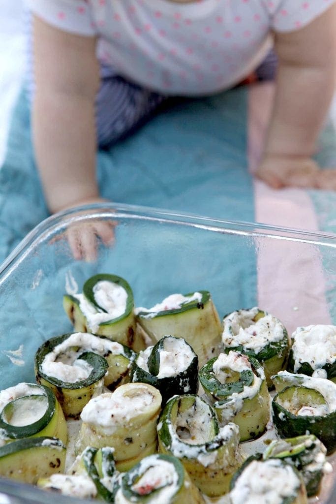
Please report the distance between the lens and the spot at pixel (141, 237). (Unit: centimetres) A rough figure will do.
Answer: 56 centimetres
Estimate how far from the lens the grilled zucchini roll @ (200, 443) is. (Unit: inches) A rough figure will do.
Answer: 17 inches
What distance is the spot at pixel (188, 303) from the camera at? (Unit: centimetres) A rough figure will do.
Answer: 50 centimetres
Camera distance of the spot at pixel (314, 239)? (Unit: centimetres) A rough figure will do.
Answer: 53 centimetres
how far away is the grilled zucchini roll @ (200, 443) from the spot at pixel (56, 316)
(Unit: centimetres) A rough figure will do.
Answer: 14 centimetres
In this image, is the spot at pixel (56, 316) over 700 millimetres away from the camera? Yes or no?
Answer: No
